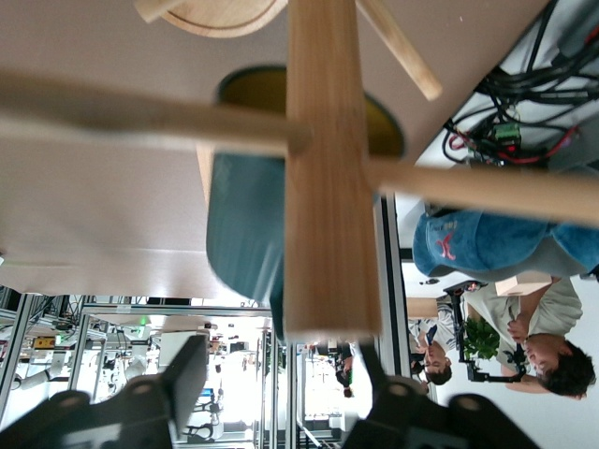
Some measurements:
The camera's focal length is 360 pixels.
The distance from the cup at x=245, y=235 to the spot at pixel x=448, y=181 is 3.4 inches.
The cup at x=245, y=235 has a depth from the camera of 5.9 inches.
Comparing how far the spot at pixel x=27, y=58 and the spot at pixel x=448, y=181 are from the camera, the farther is the spot at pixel x=27, y=58.
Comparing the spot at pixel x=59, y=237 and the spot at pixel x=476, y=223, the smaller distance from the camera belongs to the spot at pixel x=476, y=223.
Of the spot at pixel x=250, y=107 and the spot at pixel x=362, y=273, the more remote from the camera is the spot at pixel x=250, y=107.
